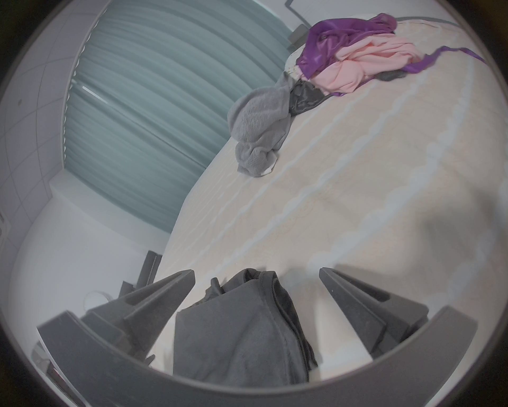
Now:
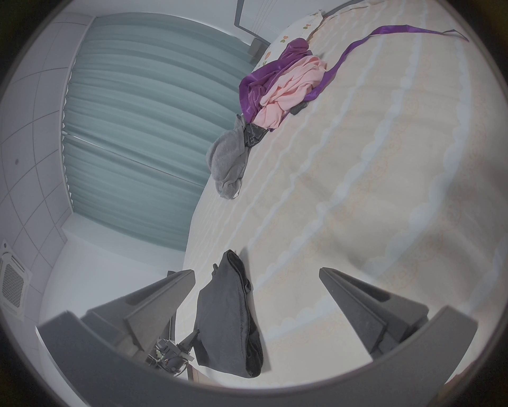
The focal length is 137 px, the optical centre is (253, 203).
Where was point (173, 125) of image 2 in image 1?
[188, 93]
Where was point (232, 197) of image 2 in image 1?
[259, 173]
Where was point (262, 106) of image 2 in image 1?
[337, 60]
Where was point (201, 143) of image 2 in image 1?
[215, 119]
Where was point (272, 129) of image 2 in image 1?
[342, 94]
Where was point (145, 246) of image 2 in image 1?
[130, 219]
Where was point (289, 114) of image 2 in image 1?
[374, 80]
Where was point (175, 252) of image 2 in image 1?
[159, 231]
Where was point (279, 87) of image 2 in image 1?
[370, 44]
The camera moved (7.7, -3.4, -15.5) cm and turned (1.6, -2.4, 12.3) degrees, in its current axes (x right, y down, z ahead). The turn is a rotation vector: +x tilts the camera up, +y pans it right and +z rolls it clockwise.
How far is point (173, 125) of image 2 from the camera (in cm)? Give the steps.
In image 1: (188, 93)
Lens distortion: too large to triangulate
Depth by eye ≈ 123.8 cm
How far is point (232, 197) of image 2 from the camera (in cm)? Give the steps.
In image 1: (259, 173)
Lens distortion: small
Without the rotation = (259, 173) rotated by (-1.6, 2.4, -12.3) degrees = (259, 176)
Disparity in x = 259 − 232 = 27 px
Pixels from centre = 259 − 253 = 6 px
Depth = (focal length × move right − pixels from centre × move ahead) / disparity = (137 × 7.7 − 6 × (-15.5)) / 27 = (1054.9 − (-93)) / 27 = 1147.9 / 27 = 42.5 cm
